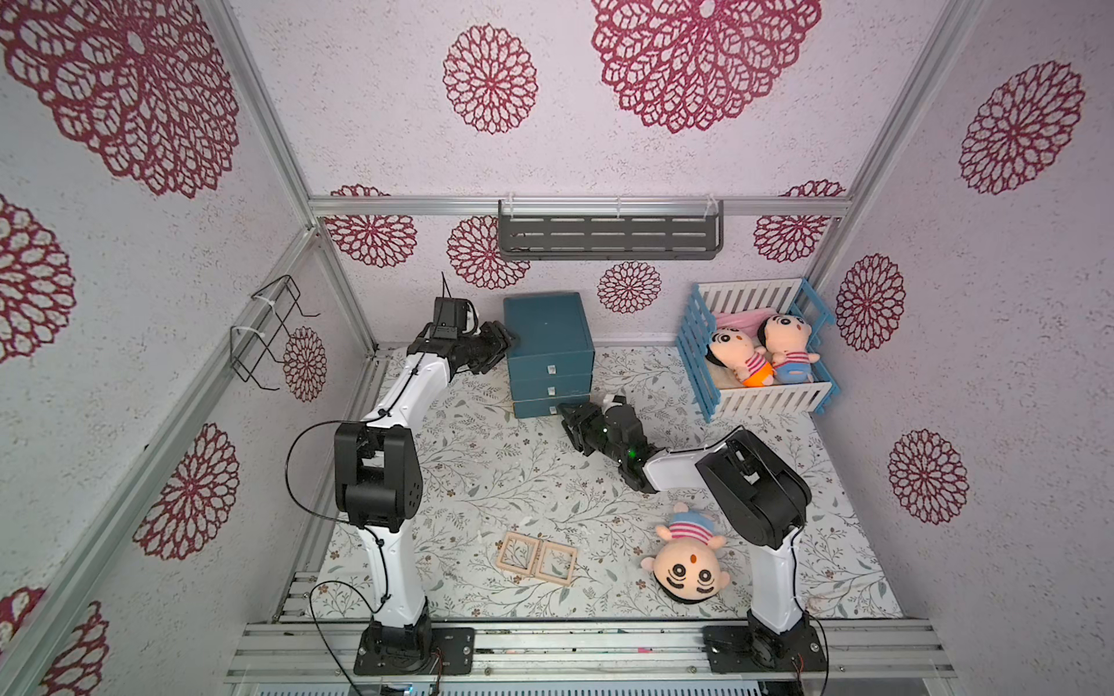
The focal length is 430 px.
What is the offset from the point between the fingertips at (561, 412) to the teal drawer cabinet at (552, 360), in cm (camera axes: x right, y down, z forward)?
-2.1, -11.5, -2.8
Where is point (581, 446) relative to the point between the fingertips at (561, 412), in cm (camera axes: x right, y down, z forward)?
4.0, 6.6, -6.5
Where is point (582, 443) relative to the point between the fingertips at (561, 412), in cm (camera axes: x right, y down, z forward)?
4.1, 5.9, -7.3
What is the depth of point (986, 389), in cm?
68.6
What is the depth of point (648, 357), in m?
1.22
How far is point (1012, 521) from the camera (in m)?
0.65
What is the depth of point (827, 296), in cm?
107.8
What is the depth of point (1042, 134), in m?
0.60
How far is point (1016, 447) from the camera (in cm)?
64.1
